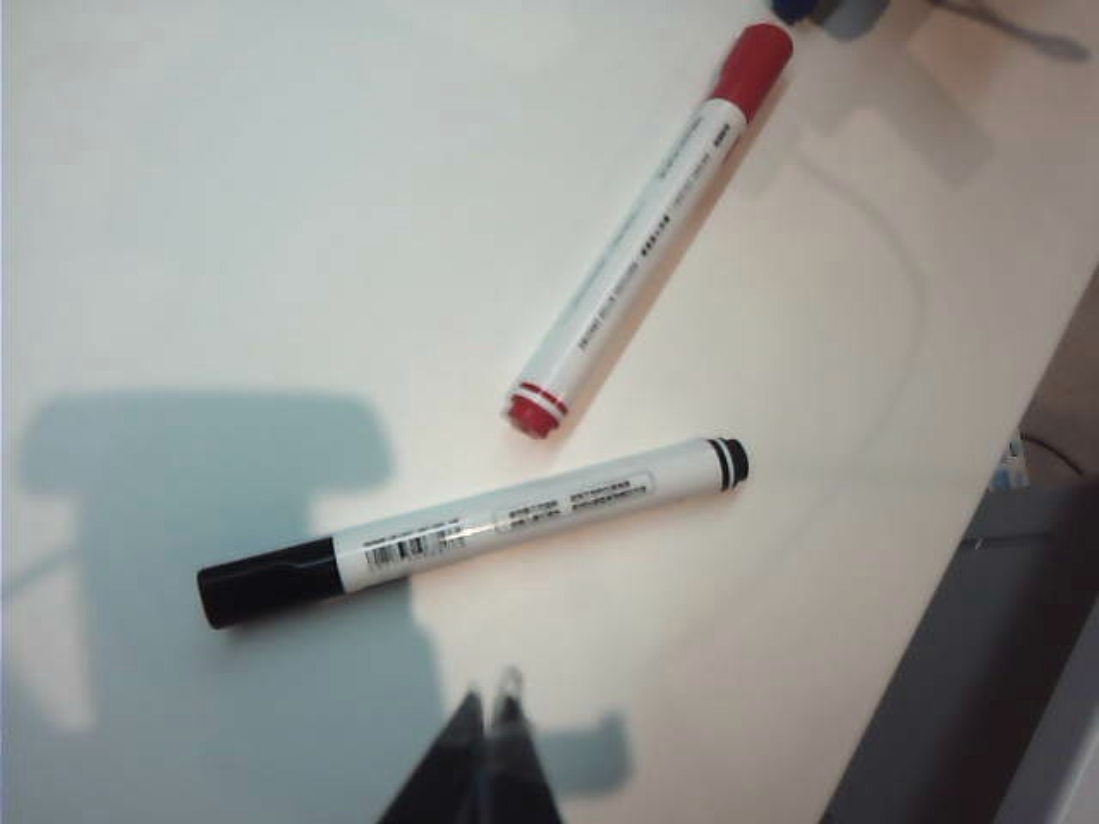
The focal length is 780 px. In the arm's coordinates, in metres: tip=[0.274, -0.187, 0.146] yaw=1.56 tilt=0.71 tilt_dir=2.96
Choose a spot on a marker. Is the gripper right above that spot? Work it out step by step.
Marker: pixel (546, 385)
Spot straight below the gripper: (462, 636)
Offset right in the image ≈ 0.018 m
Offset up in the image ≈ 0.066 m
Image right, in the arm's axes = (cos(yaw), sin(yaw)) = (cos(1.56), sin(1.56)) = (0.011, 1.000)
Image up, in the arm's axes = (-sin(yaw), cos(yaw)) = (-1.000, 0.011)
Move = offset right × image right + offset up × image up = 0.018 × (0.011, 1.000) + 0.066 × (-1.000, 0.011) = (-0.066, 0.019) m
Target = tip + move = (0.274, -0.187) + (-0.066, 0.019) = (0.208, -0.168) m
Distance to move = √((-0.066)² + 0.019²) = 0.069 m
Lined up (within 0.02 m)? 0.069 ≥ 0.02, so no
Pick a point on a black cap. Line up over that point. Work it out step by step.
Black cap: pixel (237, 591)
Spot straight below the gripper: (462, 636)
Offset right in the image ≈ -0.054 m
Offset up in the image ≈ 0.011 m
Image right, in the arm's axes = (cos(yaw), sin(yaw)) = (cos(1.56), sin(1.56)) = (0.011, 1.000)
Image up, in the arm's axes = (-sin(yaw), cos(yaw)) = (-1.000, 0.011)
Move = offset right × image right + offset up × image up = -0.054 × (0.011, 1.000) + 0.011 × (-1.000, 0.011) = (-0.012, -0.054) m
Target = tip + move = (0.274, -0.187) + (-0.012, -0.054) = (0.262, -0.241) m
Distance to move = √((-0.012)² + (-0.054)²) = 0.055 m
Lined up before the move (within 0.02 m)? 0.055 ≥ 0.02, so no
